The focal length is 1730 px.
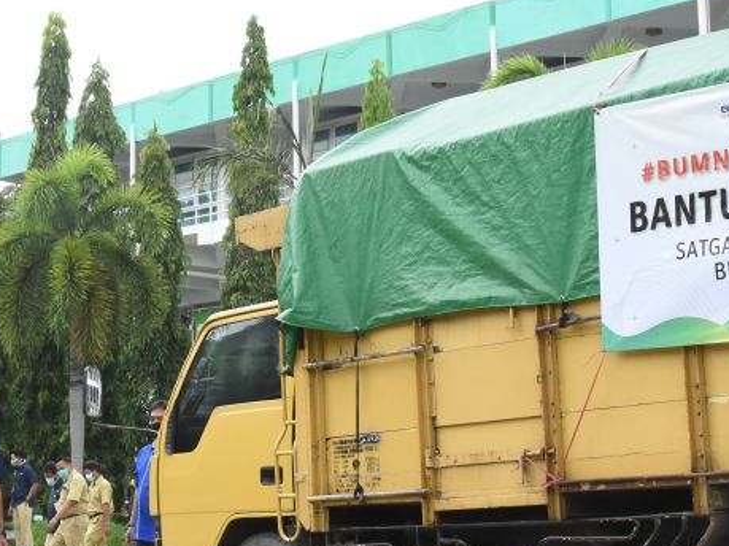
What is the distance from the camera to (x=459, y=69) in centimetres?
4130

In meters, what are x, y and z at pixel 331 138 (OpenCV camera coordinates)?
(-0.88, -3.52, 45.29)

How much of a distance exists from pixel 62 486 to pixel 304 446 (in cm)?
1559

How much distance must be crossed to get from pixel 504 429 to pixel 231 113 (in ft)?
122

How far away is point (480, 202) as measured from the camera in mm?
9149

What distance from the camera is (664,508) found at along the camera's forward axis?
28.8 feet

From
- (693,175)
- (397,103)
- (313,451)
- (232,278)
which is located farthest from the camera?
(397,103)

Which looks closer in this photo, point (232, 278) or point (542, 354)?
point (542, 354)

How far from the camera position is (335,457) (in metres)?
9.94

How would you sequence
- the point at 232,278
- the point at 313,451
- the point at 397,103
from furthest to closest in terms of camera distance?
the point at 397,103
the point at 232,278
the point at 313,451

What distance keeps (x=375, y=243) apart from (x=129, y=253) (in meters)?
19.0

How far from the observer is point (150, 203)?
29506 mm

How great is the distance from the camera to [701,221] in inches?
322

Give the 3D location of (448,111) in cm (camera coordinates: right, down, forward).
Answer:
(48, -93, 1001)

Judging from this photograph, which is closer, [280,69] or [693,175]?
[693,175]

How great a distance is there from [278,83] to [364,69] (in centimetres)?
275

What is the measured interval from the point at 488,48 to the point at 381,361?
3042 cm

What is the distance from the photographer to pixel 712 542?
799cm

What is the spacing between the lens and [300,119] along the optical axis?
142 feet

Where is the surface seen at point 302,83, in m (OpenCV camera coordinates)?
(-1.57, -4.80, 43.68)

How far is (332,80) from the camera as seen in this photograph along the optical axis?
1700 inches

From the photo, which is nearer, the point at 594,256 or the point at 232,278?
the point at 594,256

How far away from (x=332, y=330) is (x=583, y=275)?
188 centimetres
